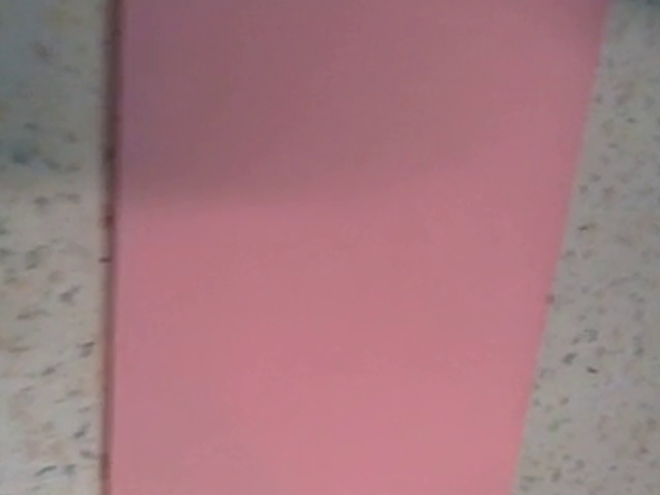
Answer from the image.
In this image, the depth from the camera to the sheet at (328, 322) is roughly 6.3 in.
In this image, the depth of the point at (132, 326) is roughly 5.3 in.
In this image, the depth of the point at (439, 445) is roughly 7.5 in.
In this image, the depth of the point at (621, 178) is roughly 8.3 in.
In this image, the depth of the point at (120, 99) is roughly 4.9 in.
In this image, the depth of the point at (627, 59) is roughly 7.9 in.
